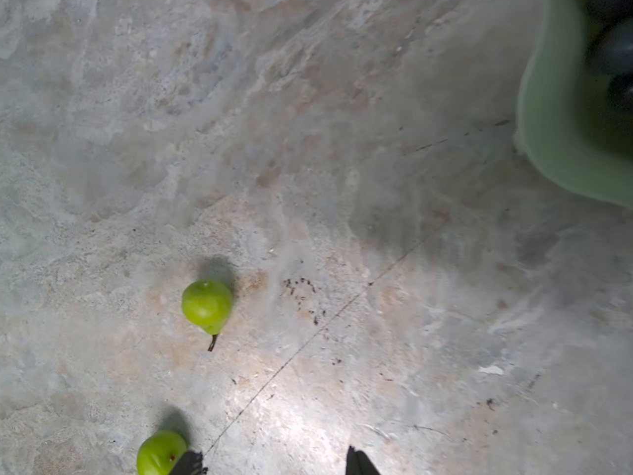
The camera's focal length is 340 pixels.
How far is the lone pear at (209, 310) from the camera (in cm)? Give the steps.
Real size: about 2.8 cm
Opposite edges: (192, 323), (232, 296)
Apparent size = sqrt((232 - 192)^2 + (323 - 296)^2) = 48 px
Depth = focal length * real size / apparent size = 340 * 2.8 / 48 = 19.8 cm
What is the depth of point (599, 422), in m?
0.163
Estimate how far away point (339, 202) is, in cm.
19.4
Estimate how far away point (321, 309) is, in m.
0.201
